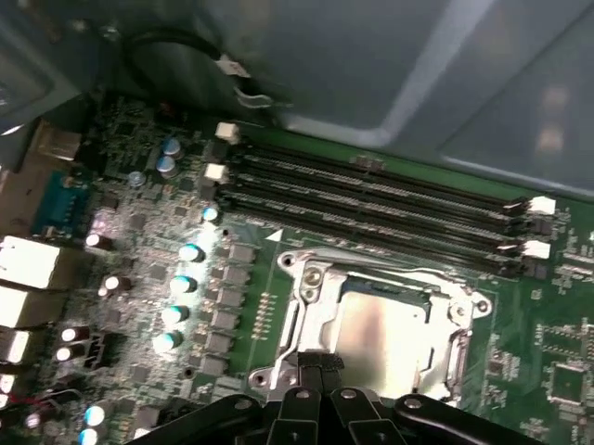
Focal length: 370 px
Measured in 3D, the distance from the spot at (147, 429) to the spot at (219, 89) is 15 cm.
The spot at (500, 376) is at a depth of 17 cm.
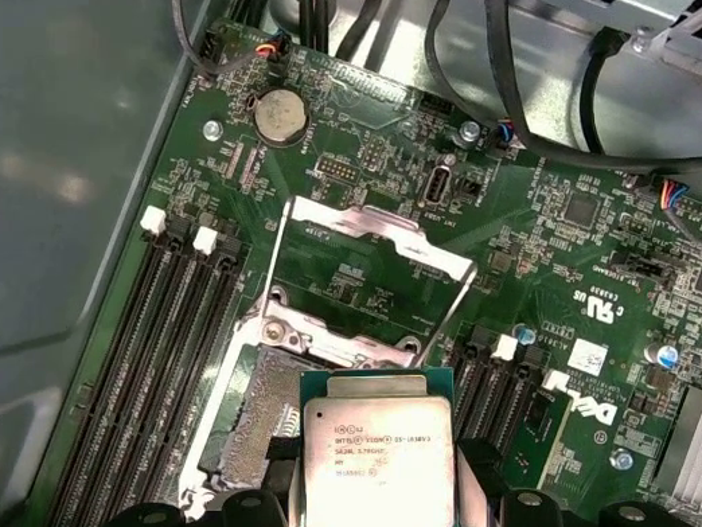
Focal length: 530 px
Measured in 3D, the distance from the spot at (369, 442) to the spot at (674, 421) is 14 cm.
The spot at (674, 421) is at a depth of 21 cm.
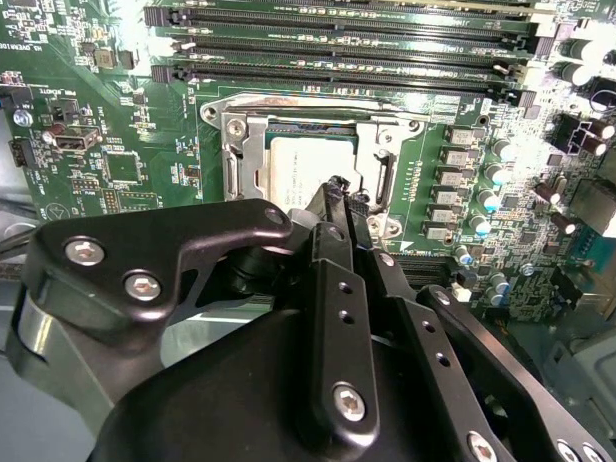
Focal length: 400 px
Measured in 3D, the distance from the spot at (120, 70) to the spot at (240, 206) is 11 cm.
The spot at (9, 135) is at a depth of 20 cm.
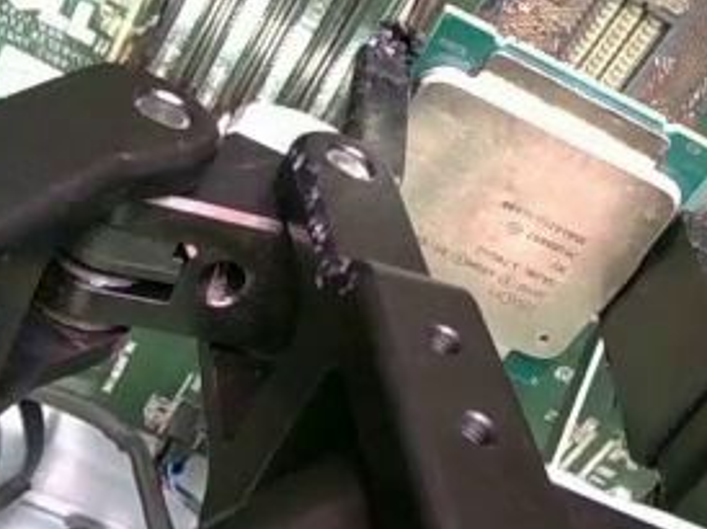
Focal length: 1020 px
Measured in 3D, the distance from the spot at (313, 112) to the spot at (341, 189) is 10 cm.
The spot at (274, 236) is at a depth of 11 cm.
